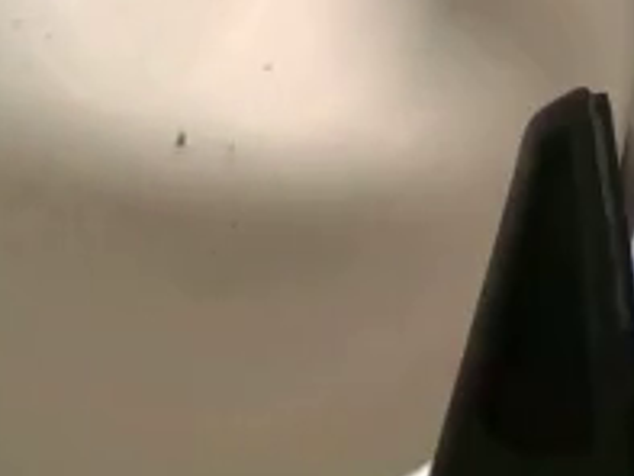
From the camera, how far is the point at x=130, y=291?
It's roughly 7.4 in from the lens.
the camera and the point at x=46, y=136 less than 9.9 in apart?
yes
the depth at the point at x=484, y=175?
The point at x=484, y=175 sits about 6.3 in away.
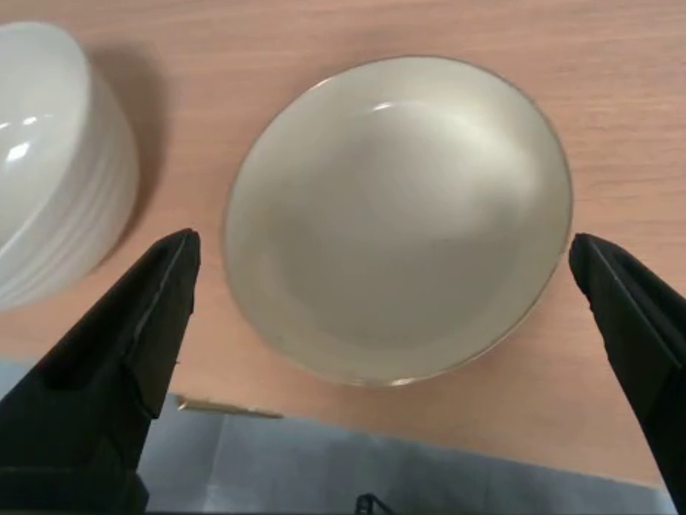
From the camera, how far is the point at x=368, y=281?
It's roughly 8.5 in from the lens.
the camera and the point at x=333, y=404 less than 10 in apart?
yes
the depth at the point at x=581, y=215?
The point at x=581, y=215 sits about 7.8 in away.
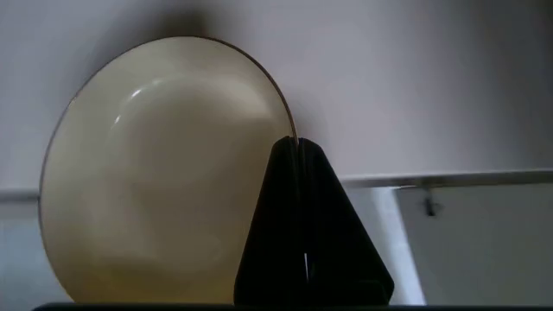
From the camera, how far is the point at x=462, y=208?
It's roughly 11.1 in from the lens.
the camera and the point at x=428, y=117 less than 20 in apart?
yes
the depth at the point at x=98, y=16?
The point at x=98, y=16 sits about 8.4 in away.
